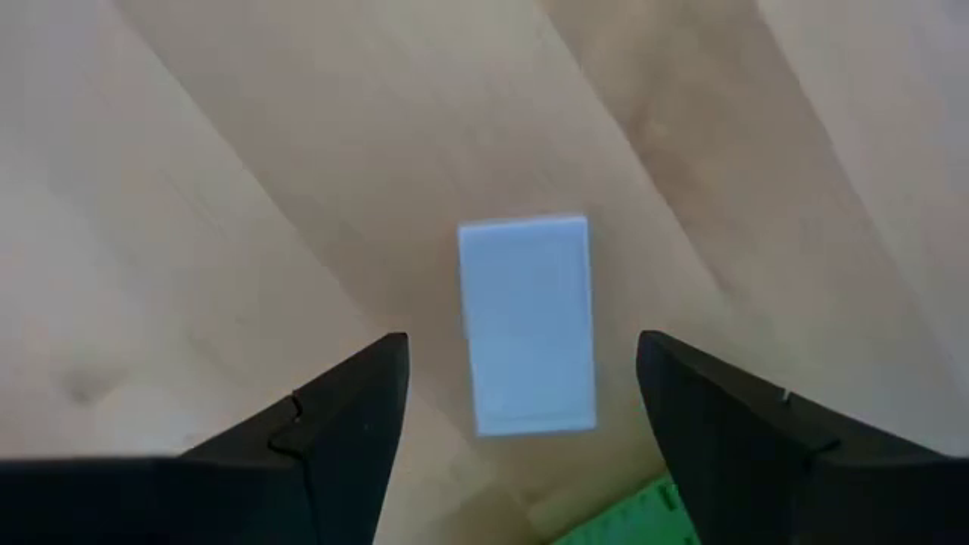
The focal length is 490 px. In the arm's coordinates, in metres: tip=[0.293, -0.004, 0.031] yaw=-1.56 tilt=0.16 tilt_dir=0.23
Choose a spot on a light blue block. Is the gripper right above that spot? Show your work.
Light blue block: pixel (526, 294)
Where the gripper would land: (523, 317)
Error right in the image ~ 0.001 m
Error up in the image ~ 0.007 m
Image right, in the arm's axes = (cos(yaw), sin(yaw)) = (cos(-1.56), sin(-1.56)) = (0.011, -1.000)
Image up, in the arm's axes = (-sin(yaw), cos(yaw)) = (1.000, 0.011)
Move = error right * image right + error up * image up = 0.001 * (0.011, -1.000) + 0.007 * (1.000, 0.011) = (0.007, -0.001) m
New position = tip + move = (0.293, -0.004) + (0.007, -0.001) = (0.300, -0.005) m
Length of the move = sqrt(0.007**2 + (-0.001)**2) = 0.007 m
Lined up (within 0.02 m)? 0.007 < 0.02, so yes
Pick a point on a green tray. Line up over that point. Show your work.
Green tray: pixel (647, 521)
Where the gripper would land: (523, 317)
Error right in the image ~ 0.041 m
Error up in the image ~ -0.069 m
Image right, in the arm's axes = (cos(yaw), sin(yaw)) = (cos(-1.56), sin(-1.56)) = (0.011, -1.000)
Image up, in the arm's axes = (-sin(yaw), cos(yaw)) = (1.000, 0.011)
Move = error right * image right + error up * image up = 0.041 * (0.011, -1.000) + (-0.069) * (1.000, 0.011) = (-0.069, -0.042) m
New position = tip + move = (0.293, -0.004) + (-0.069, -0.042) = (0.224, -0.046) m
Length of the move = sqrt((-0.069)**2 + (-0.042)**2) = 0.081 m
Already lined up (within 0.02 m)? 0.081 >= 0.02, so no
